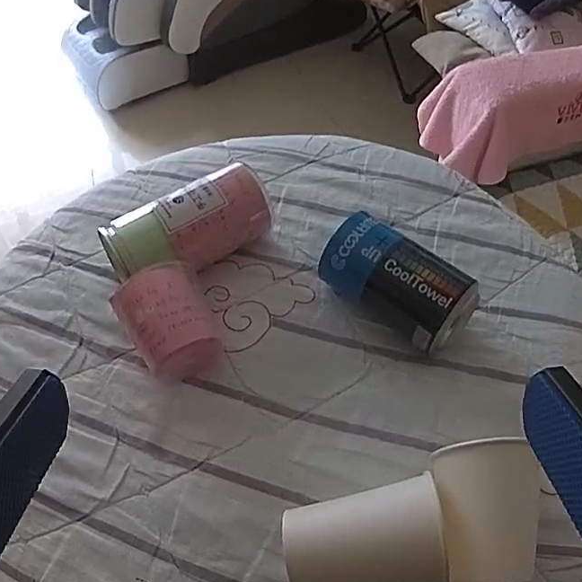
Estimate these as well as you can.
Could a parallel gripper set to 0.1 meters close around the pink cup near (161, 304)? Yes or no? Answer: Yes.
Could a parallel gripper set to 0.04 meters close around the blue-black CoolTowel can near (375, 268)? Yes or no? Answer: No.
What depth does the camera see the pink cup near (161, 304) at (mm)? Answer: Estimated at 373 millimeters.
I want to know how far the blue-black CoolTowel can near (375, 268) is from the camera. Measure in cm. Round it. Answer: Estimated at 40 centimeters.
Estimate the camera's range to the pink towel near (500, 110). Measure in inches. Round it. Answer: Maybe 36 inches.
